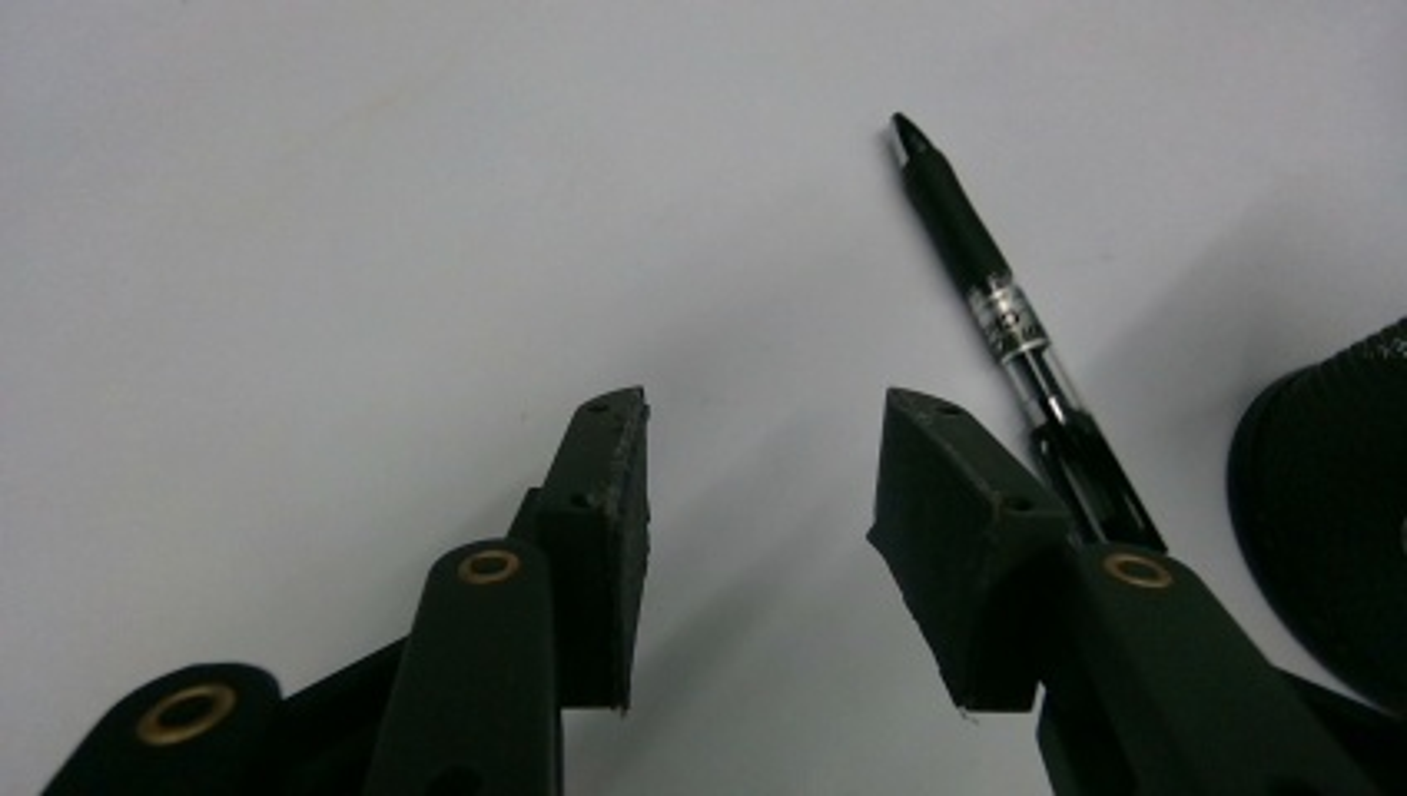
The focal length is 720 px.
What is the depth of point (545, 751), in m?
0.049
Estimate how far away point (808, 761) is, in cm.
13.4
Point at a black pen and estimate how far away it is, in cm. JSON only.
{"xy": [1086, 475], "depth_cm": 15.0}
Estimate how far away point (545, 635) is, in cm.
6.0
